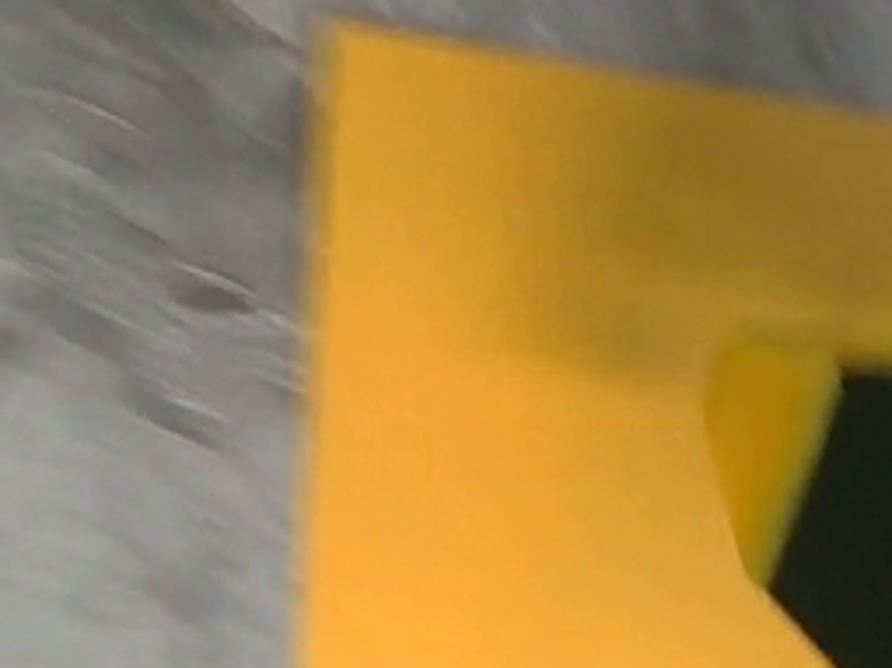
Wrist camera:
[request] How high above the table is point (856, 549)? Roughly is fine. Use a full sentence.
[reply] Relative to the table, the height of point (856, 549) is 61 mm.
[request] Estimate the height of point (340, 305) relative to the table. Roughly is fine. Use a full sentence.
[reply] Relative to the table, the height of point (340, 305) is 0 mm.
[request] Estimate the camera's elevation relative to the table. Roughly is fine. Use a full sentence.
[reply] The camera is 151 mm above the table.
